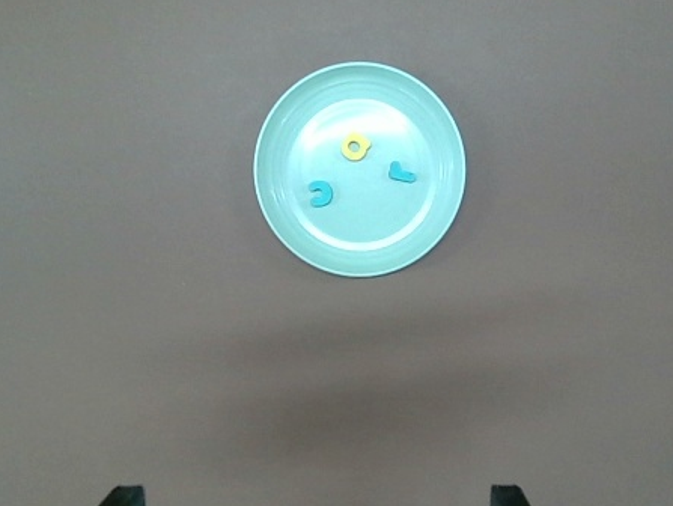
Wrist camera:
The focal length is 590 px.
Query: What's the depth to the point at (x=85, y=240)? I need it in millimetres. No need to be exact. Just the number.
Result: 589
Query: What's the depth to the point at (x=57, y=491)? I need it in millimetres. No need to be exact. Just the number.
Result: 623
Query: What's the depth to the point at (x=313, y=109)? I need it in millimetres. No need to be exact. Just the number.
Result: 558
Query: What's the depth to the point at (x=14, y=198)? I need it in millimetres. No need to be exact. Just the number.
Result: 587
